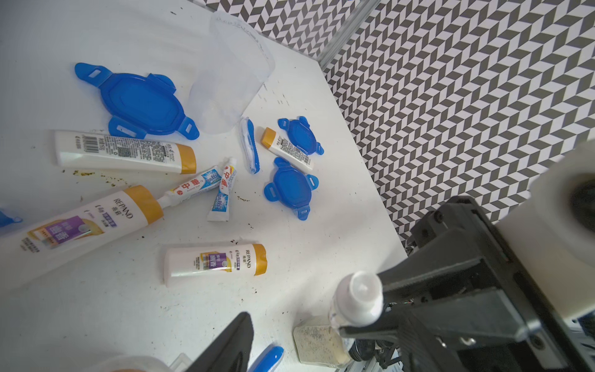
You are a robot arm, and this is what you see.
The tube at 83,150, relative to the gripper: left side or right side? Left.
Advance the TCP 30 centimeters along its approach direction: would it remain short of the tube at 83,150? No.
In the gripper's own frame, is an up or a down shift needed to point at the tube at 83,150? Up.
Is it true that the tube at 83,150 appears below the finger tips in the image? No.
